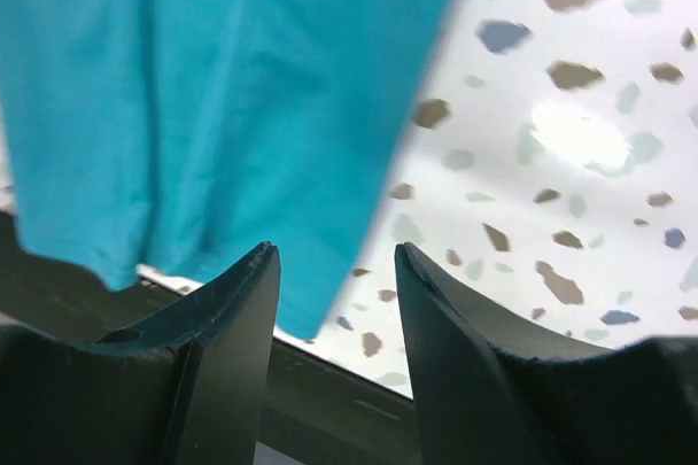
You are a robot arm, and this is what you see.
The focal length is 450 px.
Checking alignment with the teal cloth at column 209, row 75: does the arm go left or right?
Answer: Left.
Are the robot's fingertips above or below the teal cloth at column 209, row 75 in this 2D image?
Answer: Below.
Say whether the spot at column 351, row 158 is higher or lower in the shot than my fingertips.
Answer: Higher.
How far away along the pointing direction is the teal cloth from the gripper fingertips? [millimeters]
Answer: 102 mm.
